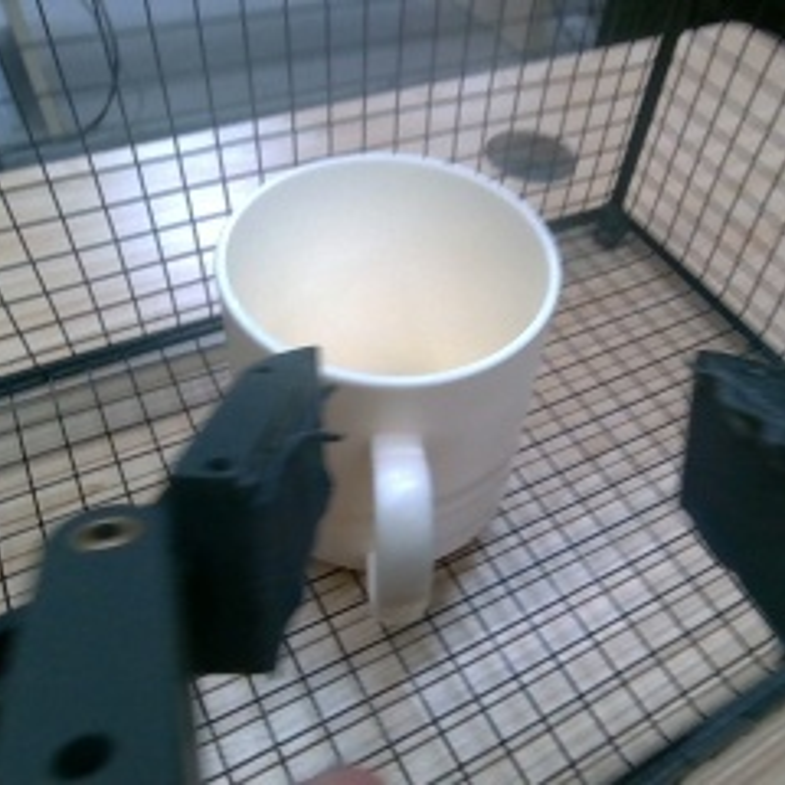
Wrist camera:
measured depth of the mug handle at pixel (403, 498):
0.141 m
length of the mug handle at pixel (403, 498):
0.044 m
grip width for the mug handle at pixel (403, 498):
0.011 m
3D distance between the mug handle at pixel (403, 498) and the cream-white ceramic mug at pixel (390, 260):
0.090 m
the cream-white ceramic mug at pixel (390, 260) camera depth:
0.208 m
